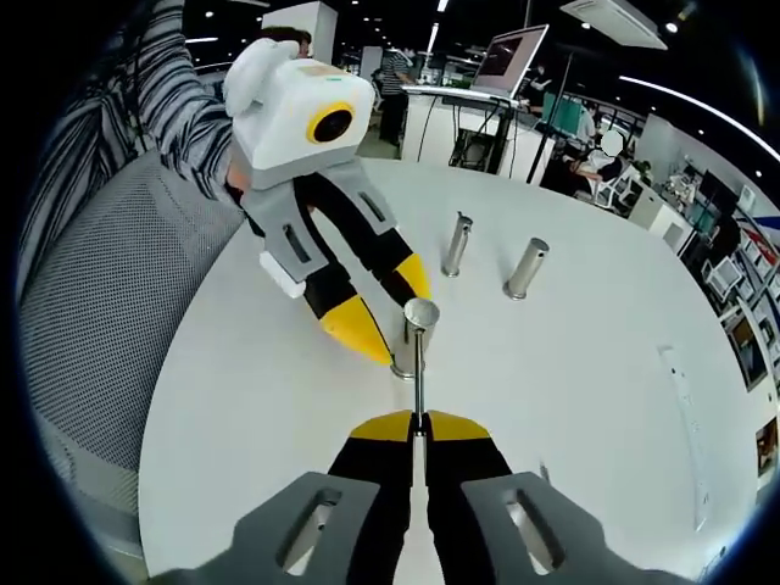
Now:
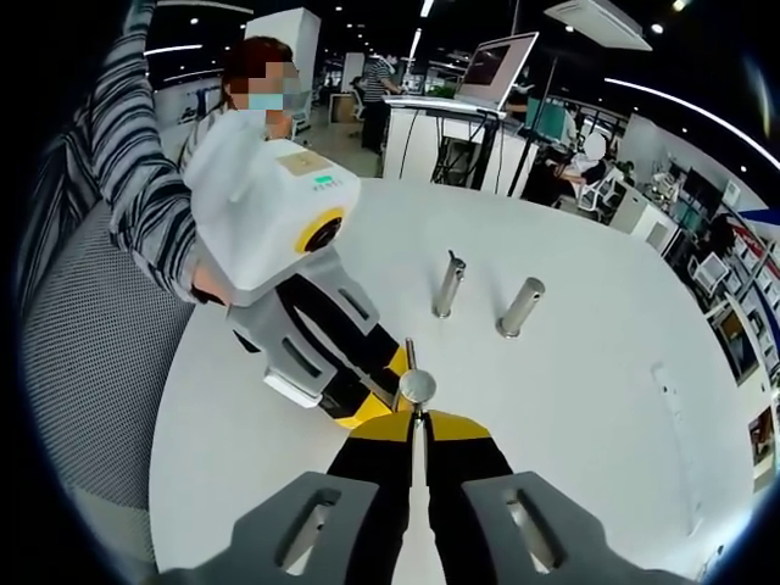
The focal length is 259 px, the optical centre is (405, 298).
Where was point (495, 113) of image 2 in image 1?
[507, 101]
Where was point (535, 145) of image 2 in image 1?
[552, 140]
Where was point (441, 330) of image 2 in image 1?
[450, 287]
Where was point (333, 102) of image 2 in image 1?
hidden
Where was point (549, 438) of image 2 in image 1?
[553, 397]
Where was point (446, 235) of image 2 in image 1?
[458, 209]
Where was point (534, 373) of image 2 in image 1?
[539, 334]
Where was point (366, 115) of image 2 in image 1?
[384, 107]
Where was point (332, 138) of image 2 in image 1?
hidden
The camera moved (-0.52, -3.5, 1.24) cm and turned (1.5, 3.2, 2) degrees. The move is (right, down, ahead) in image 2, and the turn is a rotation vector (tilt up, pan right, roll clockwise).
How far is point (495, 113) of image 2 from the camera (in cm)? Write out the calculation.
Match in image 1: (507, 101)
Lens distortion: too large to triangulate
Depth: about 40.5 cm
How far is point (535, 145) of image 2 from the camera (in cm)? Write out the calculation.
Match in image 1: (552, 140)
Lens distortion: too large to triangulate
Depth: about 158.7 cm
